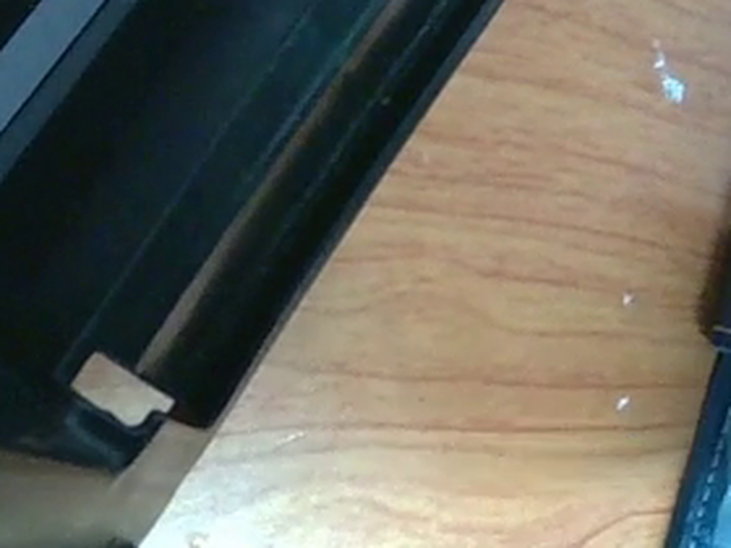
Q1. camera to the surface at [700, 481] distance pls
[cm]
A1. 17.2 cm

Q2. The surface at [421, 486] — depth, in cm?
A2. 14.6 cm

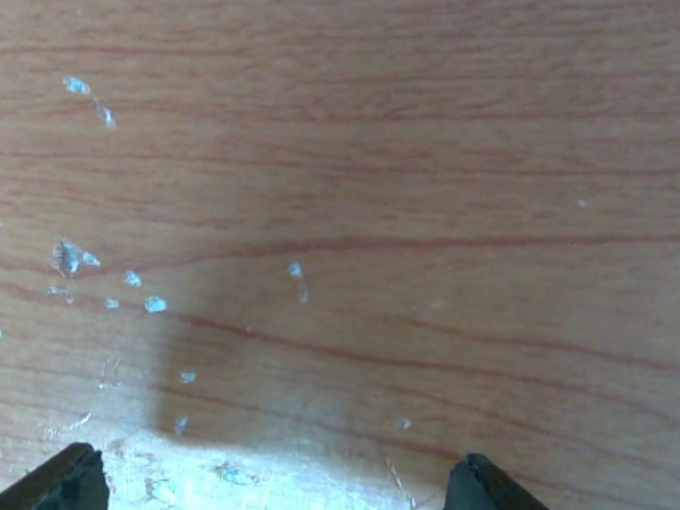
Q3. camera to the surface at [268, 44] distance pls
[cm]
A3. 9.0 cm

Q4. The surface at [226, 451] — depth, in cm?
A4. 10.2 cm

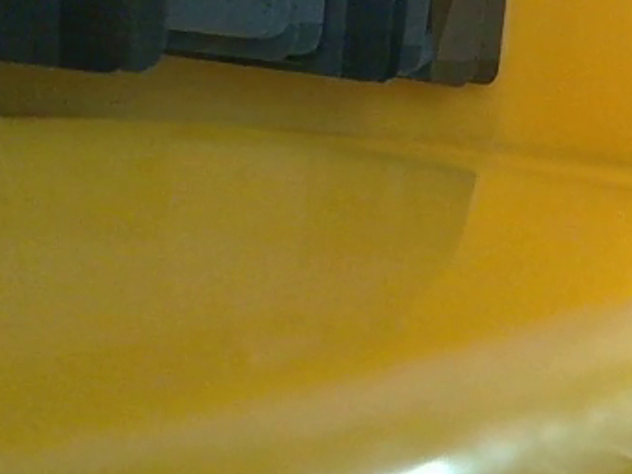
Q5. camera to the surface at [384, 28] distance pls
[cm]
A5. 11.1 cm

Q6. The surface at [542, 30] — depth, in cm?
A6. 12.0 cm

